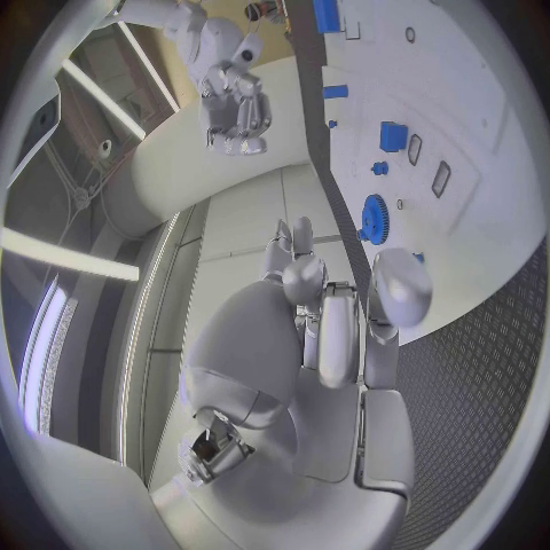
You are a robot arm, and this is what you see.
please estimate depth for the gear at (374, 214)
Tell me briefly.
18.6 cm from the camera.
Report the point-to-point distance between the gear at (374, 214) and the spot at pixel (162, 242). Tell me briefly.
About 181.6 cm apart.
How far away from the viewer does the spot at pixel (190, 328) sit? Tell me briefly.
The depth is 98.0 cm.
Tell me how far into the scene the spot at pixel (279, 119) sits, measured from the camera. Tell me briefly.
Roughly 100.7 cm from the viewpoint.
